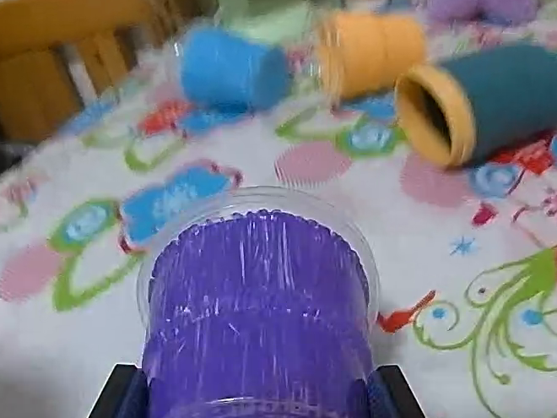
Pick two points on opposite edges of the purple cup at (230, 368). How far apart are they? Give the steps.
Physical size ≈ 5.6 cm
Opposite edges: (143, 368), (371, 368)
Size in the image = 371 − 143 = 228 px
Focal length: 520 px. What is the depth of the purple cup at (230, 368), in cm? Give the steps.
Distance = focal length × physical size / size in the image = 520 × 5.6 / 228 = 12.8 cm
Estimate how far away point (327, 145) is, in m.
0.346
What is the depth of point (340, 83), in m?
0.364
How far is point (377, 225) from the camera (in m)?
0.270
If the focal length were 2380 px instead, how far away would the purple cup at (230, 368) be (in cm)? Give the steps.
Distance = focal length × physical size / size in the image = 2380 × 5.6 / 228 = 58.5 cm
